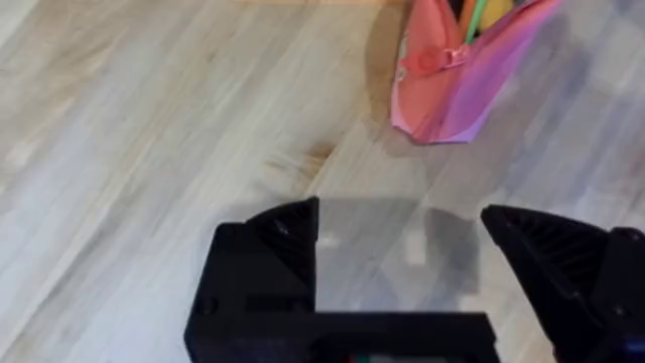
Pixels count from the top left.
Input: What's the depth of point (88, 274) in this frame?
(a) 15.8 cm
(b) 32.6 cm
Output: (b) 32.6 cm
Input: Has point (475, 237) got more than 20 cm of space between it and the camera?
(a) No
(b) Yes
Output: (b) Yes
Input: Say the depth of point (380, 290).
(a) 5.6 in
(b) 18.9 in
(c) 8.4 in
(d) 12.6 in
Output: (d) 12.6 in
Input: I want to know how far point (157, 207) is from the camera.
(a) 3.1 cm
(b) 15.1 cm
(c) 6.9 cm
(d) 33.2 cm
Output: (d) 33.2 cm
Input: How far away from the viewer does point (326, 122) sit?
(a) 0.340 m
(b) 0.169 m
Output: (a) 0.340 m
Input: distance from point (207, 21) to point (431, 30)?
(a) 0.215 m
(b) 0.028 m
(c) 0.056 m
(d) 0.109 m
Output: (a) 0.215 m
